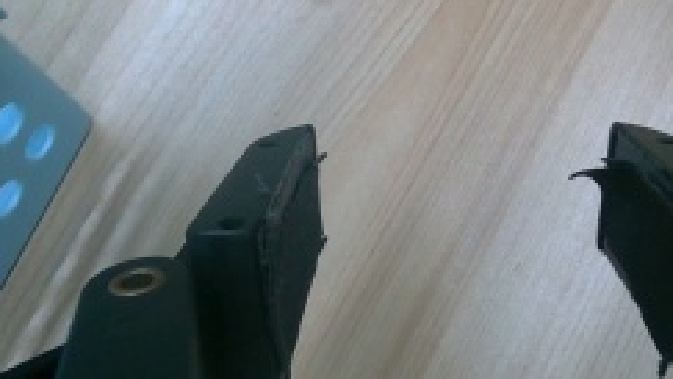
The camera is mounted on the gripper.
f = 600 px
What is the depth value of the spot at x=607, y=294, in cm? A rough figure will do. 16 cm
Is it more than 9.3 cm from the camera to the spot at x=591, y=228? Yes
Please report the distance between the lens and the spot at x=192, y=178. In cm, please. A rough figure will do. 17 cm
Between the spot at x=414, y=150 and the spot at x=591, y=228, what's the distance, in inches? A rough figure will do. 2 in
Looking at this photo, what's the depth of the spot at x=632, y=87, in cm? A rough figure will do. 18 cm
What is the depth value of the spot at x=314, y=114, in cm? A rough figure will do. 18 cm
